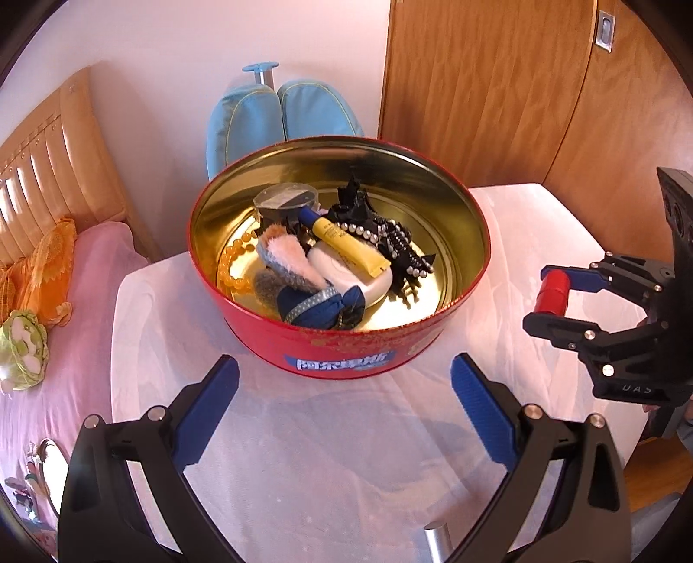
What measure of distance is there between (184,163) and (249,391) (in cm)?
96.3

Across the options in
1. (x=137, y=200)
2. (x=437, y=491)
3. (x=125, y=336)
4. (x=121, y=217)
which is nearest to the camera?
(x=437, y=491)

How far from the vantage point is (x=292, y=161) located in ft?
1.000

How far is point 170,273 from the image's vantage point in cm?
26.6

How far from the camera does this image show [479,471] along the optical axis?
0.515 ft

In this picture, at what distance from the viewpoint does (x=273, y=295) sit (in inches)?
8.51

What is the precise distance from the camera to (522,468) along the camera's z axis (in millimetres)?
44

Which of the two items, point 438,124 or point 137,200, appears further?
point 137,200

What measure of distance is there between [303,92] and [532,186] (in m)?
0.573

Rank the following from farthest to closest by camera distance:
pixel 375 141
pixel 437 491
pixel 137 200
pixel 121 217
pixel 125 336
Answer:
pixel 137 200, pixel 121 217, pixel 375 141, pixel 125 336, pixel 437 491

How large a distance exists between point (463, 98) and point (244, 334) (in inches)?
30.66

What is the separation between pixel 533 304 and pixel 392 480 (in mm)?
247

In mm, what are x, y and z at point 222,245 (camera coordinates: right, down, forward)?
(-135, -43, 272)

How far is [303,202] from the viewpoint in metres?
0.280

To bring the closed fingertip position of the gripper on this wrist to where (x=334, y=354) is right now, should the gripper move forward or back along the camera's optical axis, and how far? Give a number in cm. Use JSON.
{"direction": "forward", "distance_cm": 3.3}

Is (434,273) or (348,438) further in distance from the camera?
(434,273)

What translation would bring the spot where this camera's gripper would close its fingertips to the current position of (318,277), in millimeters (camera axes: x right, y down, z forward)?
(-17, -39, 52)

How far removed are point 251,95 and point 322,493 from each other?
69.6 centimetres

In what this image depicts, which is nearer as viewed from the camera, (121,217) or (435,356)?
(435,356)

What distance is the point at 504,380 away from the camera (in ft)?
0.673

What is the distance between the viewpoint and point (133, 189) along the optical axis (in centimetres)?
74.7

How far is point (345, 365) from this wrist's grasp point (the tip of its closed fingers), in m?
0.054

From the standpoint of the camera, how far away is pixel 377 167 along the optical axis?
0.319m

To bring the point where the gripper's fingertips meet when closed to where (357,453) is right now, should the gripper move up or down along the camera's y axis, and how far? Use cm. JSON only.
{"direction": "down", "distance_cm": 9.4}

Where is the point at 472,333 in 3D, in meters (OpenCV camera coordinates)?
(0.126, 0.049, 0.236)

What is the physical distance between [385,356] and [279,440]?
106mm

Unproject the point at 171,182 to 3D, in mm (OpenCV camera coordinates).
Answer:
(-672, -399, 824)
